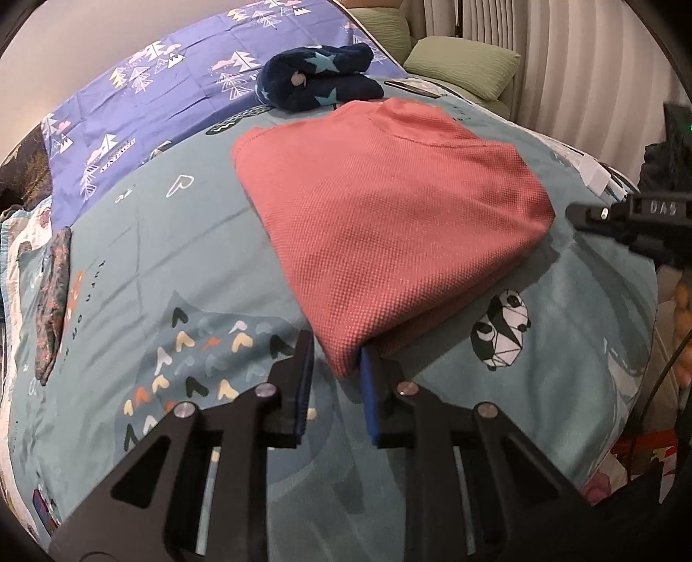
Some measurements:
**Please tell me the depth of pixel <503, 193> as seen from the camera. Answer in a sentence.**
Pixel <503, 193> has a depth from the camera of 0.148 m.

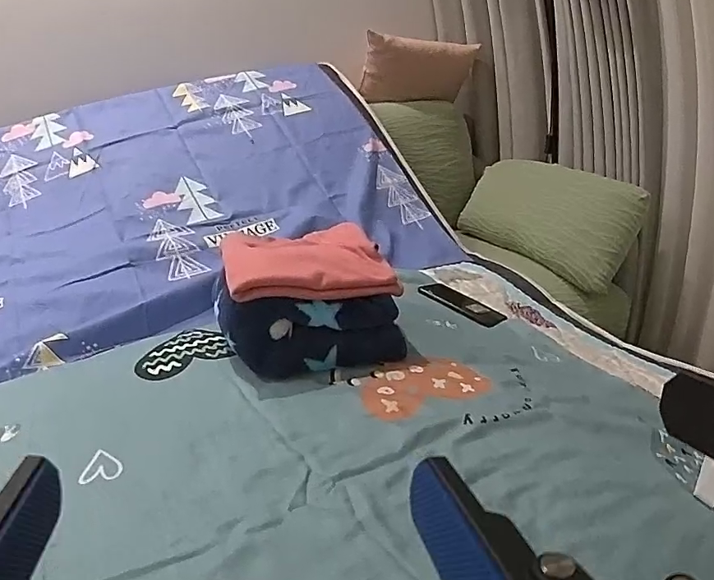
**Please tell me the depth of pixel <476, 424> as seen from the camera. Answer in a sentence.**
Pixel <476, 424> has a depth from the camera of 0.448 m.

